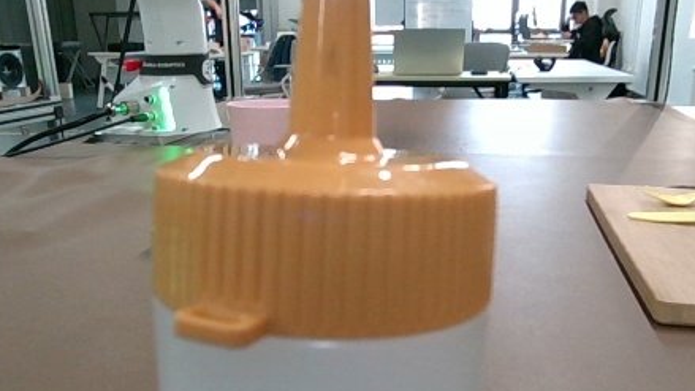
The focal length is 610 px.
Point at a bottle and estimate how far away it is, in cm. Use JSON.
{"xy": [323, 261], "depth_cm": 7.8}
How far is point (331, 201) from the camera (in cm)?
7.7
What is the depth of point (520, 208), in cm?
66.6
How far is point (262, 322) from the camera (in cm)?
7.9
